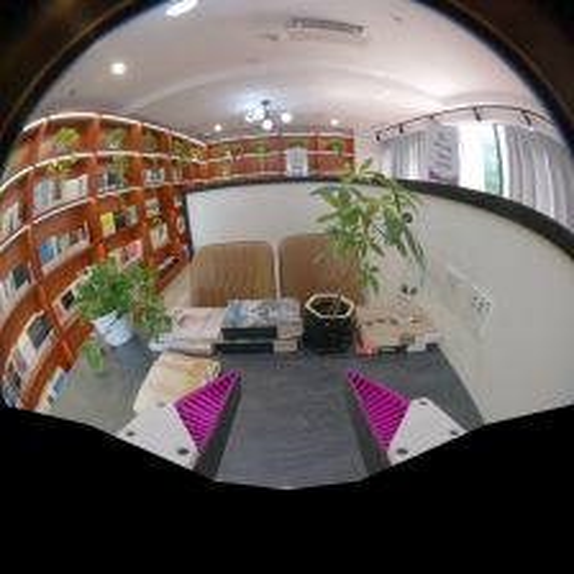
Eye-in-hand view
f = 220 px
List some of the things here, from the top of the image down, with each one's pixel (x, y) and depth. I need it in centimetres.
1. ceiling light fixture: [265, 114]; 206.1 cm
2. white banner: [442, 142]; 44.9 cm
3. potted plant: [149, 142]; 197.3 cm
4. potted plant: [334, 144]; 397.6 cm
5. potted plant: [262, 149]; 408.6 cm
6. brown leather chair: [244, 270]; 105.8 cm
7. brown leather chair: [301, 272]; 113.9 cm
8. white wall socket: [452, 290]; 47.4 cm
9. potted plant: [119, 303]; 53.4 cm
10. book: [270, 316]; 59.1 cm
11. book: [377, 329]; 57.1 cm
12. book: [237, 344]; 57.0 cm
13. book: [172, 375]; 45.7 cm

